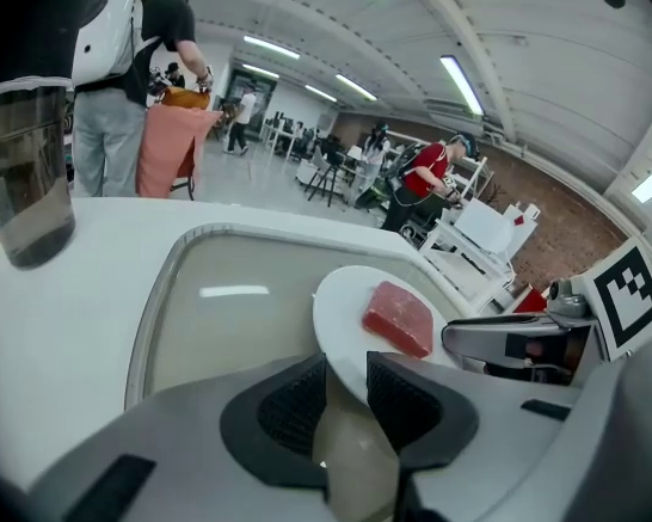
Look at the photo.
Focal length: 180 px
> Which lies at a shorter distance from the camera: pixel (196, 367) or pixel (393, 252)?
Pixel (196, 367).
> Depth of the meat at pixel (398, 318) from the viewer, in centimeters? Round it.
Approximately 14 cm.
> From this vantage point, how far off is pixel (381, 212), in centimeters? Round it.
Approximately 381 cm.
> Which of pixel (319, 100) or the plate at pixel (346, 312) is the shorter distance from the camera?
The plate at pixel (346, 312).
> How far away from the viewer does pixel (483, 234) sit, in centimeters? Round it.
Approximately 89 cm.
> What distance is pixel (437, 202) from the camera at, in centimeters? Round it.
Approximately 288 cm.
